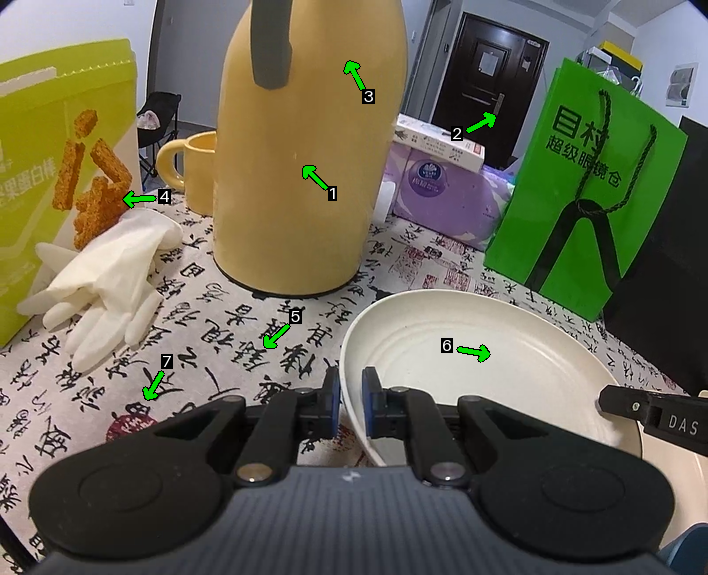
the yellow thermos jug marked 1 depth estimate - 20.3 cm
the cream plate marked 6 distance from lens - 22.2 cm
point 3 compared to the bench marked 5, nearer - point 3
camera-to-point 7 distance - 16.8 cm
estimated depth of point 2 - 370.7 cm
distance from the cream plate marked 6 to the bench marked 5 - 15.8 cm
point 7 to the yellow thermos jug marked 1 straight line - 17.8 cm
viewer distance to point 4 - 25.8 cm
